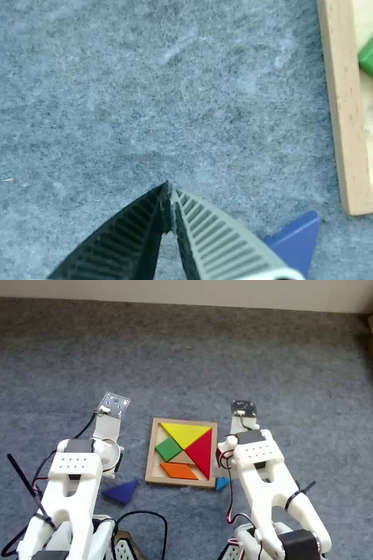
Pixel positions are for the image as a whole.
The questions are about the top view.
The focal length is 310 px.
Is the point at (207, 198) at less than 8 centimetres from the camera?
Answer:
No
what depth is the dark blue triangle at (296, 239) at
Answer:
~13.3 centimetres
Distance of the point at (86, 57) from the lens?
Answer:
~13.4 centimetres
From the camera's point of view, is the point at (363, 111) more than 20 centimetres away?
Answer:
No
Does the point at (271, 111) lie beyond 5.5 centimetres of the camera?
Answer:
Yes
